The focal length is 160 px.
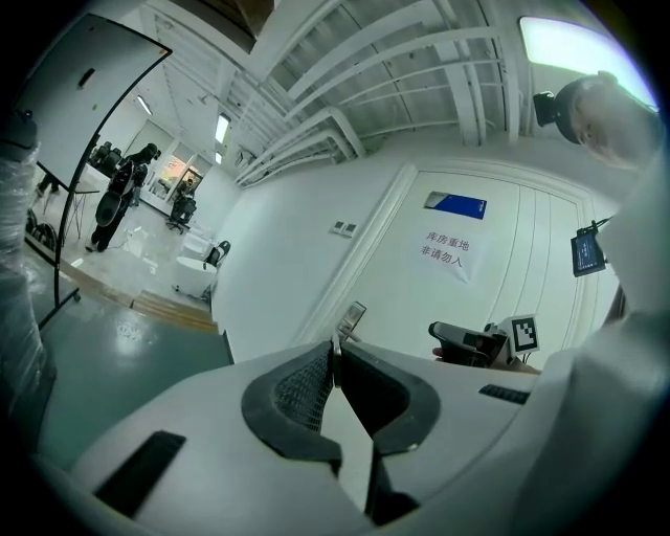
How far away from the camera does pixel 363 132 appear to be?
129.2 centimetres

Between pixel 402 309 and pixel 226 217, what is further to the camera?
pixel 226 217

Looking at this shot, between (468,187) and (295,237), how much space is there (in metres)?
1.251

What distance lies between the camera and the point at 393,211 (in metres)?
0.831

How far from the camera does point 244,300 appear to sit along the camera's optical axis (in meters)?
1.452

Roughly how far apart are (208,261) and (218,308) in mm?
1383

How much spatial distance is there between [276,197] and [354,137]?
1.435 m

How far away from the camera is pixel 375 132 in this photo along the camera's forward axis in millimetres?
1071

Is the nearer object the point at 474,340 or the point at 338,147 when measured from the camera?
the point at 474,340

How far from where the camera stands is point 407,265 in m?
0.672

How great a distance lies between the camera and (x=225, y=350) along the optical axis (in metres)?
1.344

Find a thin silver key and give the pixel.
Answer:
[337,351]

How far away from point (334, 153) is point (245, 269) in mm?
1614

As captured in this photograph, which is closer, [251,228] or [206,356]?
[206,356]

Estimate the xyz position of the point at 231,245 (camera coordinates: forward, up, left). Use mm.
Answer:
(2629, 395, 1890)

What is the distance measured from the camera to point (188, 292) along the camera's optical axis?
6.608 ft

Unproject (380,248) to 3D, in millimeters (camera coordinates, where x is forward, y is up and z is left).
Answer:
(790, 93, -239)

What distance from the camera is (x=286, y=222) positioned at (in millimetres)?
1563
